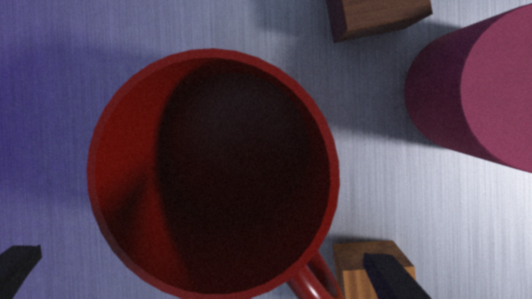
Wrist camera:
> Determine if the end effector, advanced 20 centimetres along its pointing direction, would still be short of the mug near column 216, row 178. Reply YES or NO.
NO
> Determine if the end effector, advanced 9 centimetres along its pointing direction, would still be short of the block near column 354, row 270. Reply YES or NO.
NO
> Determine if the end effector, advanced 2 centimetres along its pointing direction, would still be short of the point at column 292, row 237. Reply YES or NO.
YES
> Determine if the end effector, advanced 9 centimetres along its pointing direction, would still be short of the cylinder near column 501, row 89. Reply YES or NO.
NO
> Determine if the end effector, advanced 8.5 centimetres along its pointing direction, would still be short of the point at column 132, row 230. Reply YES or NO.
NO
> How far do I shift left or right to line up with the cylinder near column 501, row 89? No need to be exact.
right: 4 inches
